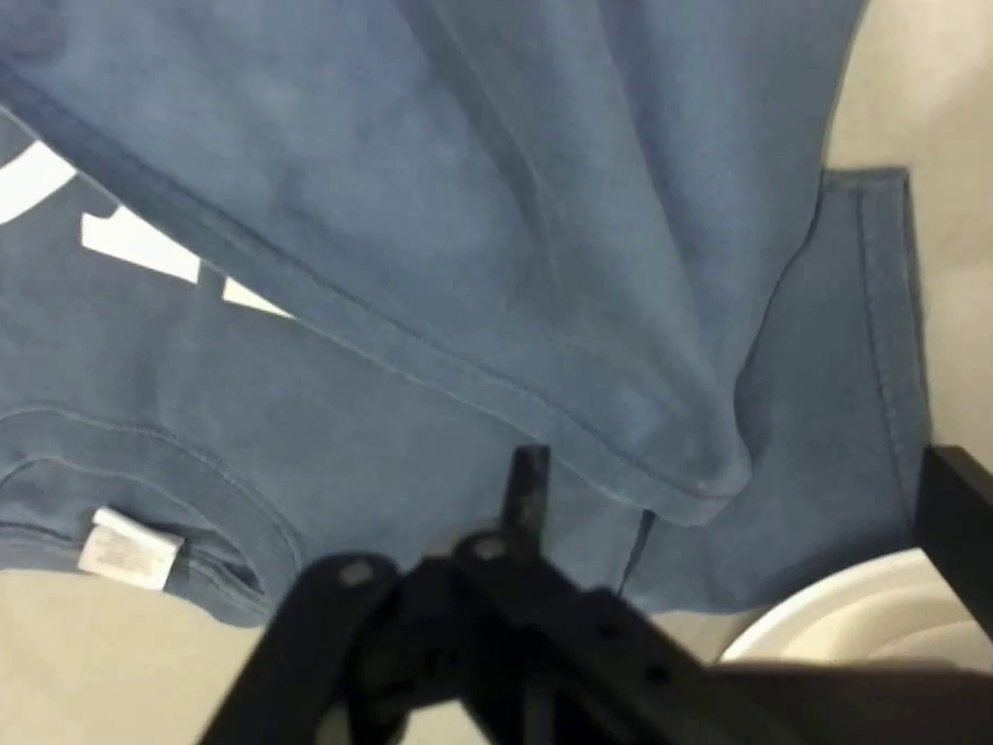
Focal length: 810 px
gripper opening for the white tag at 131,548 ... 3.5 centimeters
